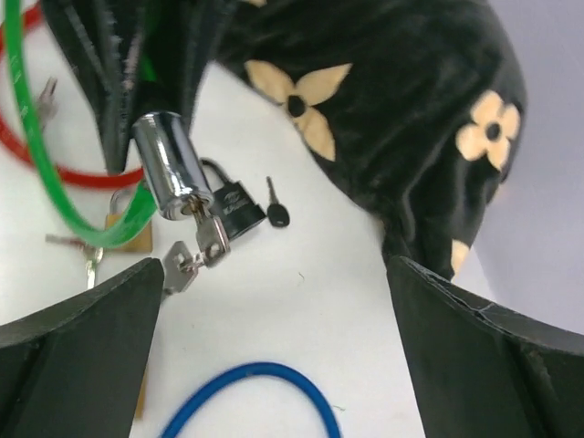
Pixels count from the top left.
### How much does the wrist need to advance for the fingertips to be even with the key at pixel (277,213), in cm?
20.0

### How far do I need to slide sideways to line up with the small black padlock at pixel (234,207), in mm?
42 left

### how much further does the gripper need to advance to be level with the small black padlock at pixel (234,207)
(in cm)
16.8

